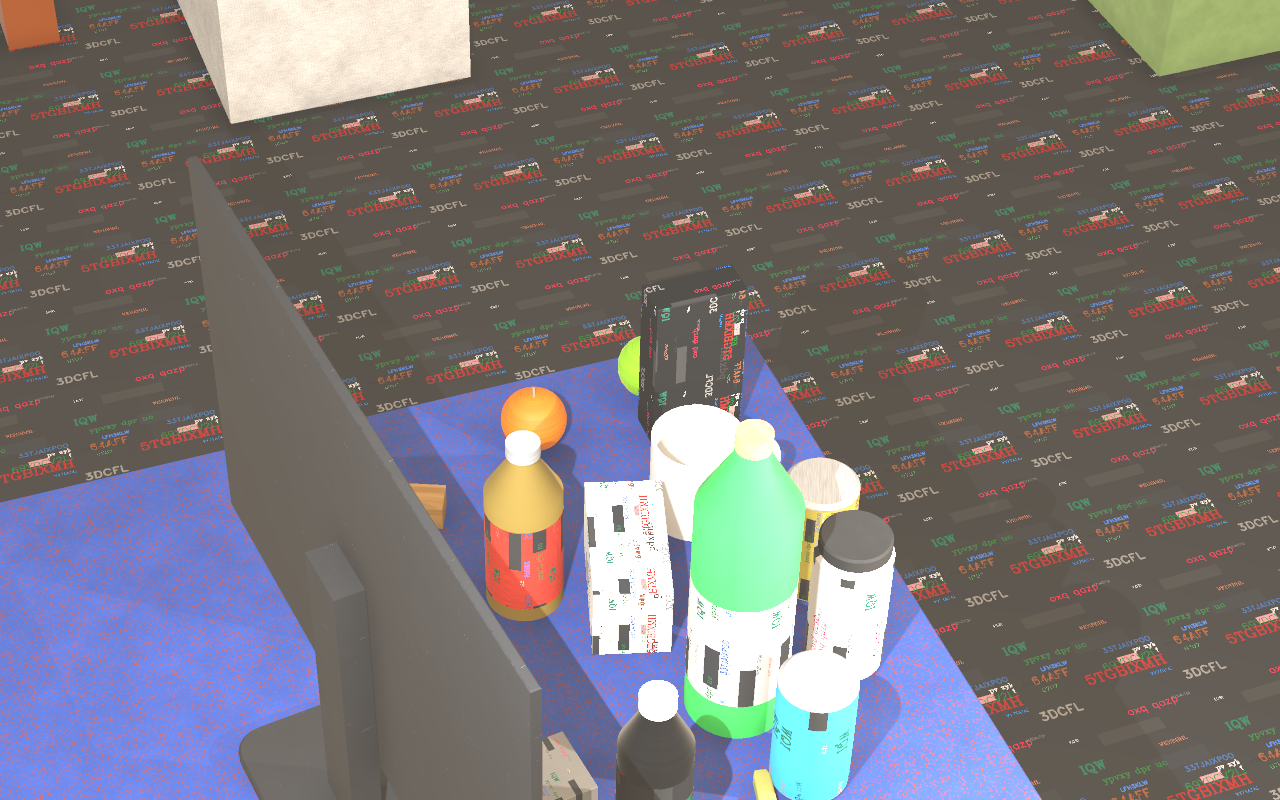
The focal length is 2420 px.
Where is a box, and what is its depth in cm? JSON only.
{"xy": [627, 567], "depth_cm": 207.1}
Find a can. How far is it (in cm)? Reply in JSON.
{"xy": [813, 725], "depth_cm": 191.2}
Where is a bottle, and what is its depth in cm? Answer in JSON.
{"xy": [655, 749], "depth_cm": 183.1}
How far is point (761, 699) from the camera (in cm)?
200.5
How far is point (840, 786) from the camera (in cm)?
198.0
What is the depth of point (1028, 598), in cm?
343.7
